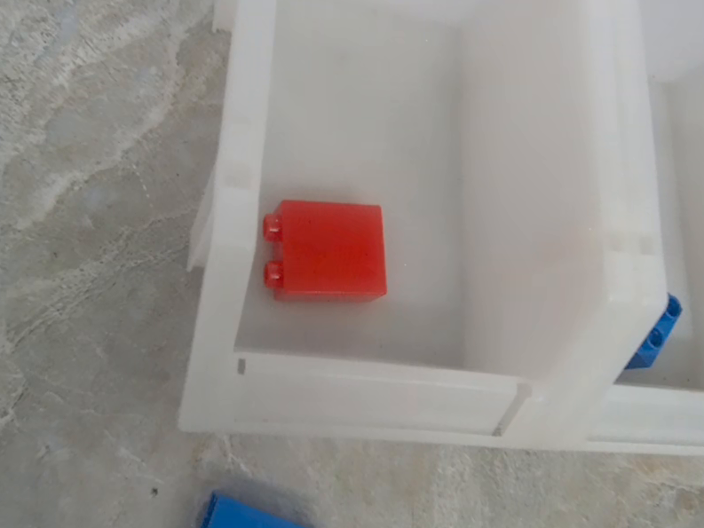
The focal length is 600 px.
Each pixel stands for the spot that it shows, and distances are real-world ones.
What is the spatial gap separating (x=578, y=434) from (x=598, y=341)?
1.63 inches

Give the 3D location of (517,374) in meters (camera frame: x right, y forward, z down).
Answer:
(0.054, 0.204, 0.034)

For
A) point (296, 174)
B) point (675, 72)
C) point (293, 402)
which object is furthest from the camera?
point (675, 72)

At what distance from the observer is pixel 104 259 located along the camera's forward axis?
198 millimetres

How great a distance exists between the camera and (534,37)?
215 millimetres

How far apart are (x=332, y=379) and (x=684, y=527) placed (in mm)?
180

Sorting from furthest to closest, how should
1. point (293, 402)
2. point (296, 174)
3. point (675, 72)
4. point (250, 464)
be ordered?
1. point (675, 72)
2. point (296, 174)
3. point (250, 464)
4. point (293, 402)

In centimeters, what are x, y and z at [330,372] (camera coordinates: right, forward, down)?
(-0.7, 17.2, 2.9)

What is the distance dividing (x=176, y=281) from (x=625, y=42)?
16.6 cm

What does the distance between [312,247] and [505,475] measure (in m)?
0.112

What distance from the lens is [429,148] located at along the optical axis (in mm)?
251

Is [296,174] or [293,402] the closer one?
[293,402]

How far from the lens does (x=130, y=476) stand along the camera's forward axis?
0.618ft

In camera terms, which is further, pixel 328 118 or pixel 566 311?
pixel 328 118

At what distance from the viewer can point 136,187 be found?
20.7 cm

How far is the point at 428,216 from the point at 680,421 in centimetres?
11.2

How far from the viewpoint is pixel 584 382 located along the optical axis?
18.6 cm

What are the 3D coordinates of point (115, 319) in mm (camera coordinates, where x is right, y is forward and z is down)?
(-79, 196, 17)

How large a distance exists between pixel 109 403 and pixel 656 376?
0.222m

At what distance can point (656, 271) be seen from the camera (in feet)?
0.580

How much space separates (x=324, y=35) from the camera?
243 mm

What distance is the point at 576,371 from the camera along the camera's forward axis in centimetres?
18.4

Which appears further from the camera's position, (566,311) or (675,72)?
(675,72)
